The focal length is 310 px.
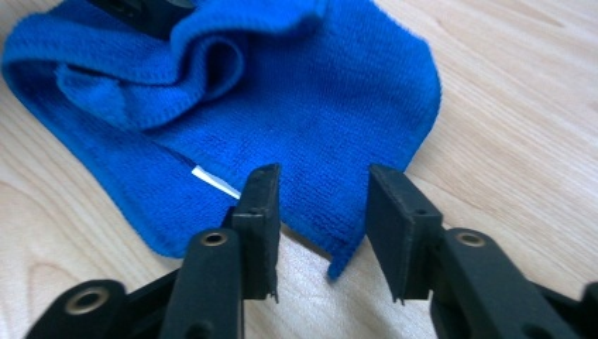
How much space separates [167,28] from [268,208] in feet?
0.344

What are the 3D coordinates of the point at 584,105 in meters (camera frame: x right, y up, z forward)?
(0.143, 0.032, 0.152)

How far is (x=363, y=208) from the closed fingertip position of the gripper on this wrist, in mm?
18

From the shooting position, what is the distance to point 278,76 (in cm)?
12.5

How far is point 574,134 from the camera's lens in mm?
143

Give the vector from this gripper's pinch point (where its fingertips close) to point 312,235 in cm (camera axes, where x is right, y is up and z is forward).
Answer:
(-0.4, -1.8, 0.0)

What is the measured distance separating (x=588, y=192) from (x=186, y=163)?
168 millimetres

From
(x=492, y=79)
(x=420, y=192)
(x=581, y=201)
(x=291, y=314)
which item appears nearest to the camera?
(x=420, y=192)

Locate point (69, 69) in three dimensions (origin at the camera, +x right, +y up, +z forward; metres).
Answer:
(-0.092, 0.040, 0.123)

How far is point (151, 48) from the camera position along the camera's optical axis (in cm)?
13.8

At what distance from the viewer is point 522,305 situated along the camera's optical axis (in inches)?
1.90

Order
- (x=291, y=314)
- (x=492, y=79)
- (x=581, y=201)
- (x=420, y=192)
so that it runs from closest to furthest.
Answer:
1. (x=420, y=192)
2. (x=291, y=314)
3. (x=581, y=201)
4. (x=492, y=79)

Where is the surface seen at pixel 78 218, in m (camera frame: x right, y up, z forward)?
(-0.086, -0.019, 0.118)

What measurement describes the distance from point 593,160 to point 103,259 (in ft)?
0.682

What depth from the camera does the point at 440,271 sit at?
2.61 inches

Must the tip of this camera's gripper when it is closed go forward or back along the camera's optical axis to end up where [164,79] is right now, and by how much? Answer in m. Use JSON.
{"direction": "forward", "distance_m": 0.022}

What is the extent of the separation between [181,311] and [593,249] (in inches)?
5.83

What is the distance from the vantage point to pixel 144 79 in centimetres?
13.4

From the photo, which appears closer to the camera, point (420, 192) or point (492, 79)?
point (420, 192)

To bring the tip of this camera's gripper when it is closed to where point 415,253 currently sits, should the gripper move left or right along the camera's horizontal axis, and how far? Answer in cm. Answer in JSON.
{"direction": "right", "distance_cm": 1.8}

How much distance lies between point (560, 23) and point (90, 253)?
0.899ft

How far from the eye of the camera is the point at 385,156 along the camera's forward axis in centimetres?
11.3

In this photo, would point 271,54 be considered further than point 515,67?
No

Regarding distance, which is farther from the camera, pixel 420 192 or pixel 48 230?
pixel 48 230

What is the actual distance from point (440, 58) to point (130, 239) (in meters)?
0.174

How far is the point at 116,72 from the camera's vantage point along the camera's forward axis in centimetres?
13.3

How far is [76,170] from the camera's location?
129mm
